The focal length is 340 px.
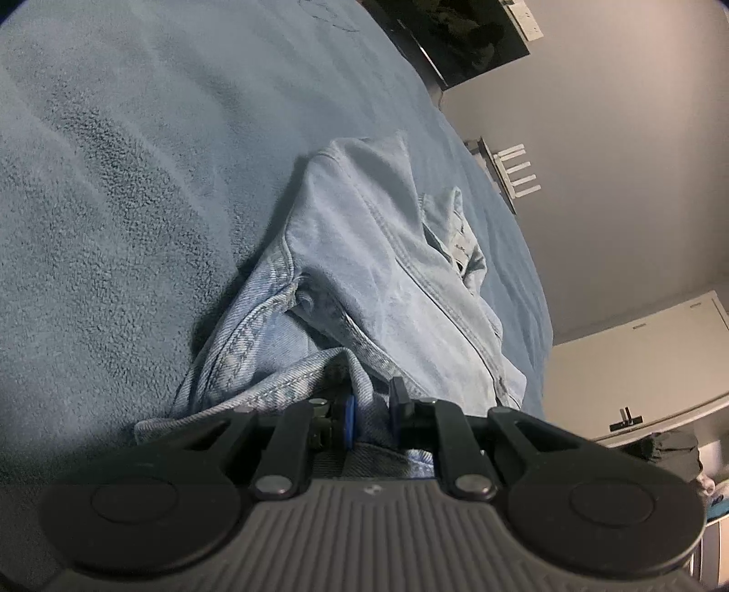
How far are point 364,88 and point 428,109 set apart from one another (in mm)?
270

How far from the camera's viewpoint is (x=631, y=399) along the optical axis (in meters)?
1.918

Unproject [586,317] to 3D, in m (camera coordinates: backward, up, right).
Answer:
(-2.360, -0.086, 1.751)

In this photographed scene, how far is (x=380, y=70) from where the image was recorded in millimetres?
476

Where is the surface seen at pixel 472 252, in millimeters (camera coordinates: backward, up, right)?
(-533, 89, 168)

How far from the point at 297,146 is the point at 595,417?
2.648 m

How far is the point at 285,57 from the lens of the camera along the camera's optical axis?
0.908ft

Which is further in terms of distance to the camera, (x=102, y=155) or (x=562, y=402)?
(x=562, y=402)

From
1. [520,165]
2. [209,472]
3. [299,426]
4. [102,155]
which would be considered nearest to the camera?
[209,472]

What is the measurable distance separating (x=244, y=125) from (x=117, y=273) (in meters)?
0.152

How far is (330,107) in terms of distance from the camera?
324mm

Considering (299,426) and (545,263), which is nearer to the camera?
(299,426)

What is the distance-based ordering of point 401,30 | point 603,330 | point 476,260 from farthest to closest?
point 603,330 → point 401,30 → point 476,260

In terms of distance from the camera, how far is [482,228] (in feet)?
2.360

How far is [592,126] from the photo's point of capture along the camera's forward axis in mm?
1348

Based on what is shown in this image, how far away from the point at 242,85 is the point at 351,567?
0.977 feet

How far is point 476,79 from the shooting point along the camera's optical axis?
1.333 m

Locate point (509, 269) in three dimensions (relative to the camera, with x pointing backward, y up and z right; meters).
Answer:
(-0.762, 0.089, 0.333)

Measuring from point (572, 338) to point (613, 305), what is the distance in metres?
0.499

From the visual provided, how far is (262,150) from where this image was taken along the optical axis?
0.227 m

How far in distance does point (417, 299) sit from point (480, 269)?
24.0 cm

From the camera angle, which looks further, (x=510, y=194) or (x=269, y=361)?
(x=510, y=194)

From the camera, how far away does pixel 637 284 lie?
200.8 cm
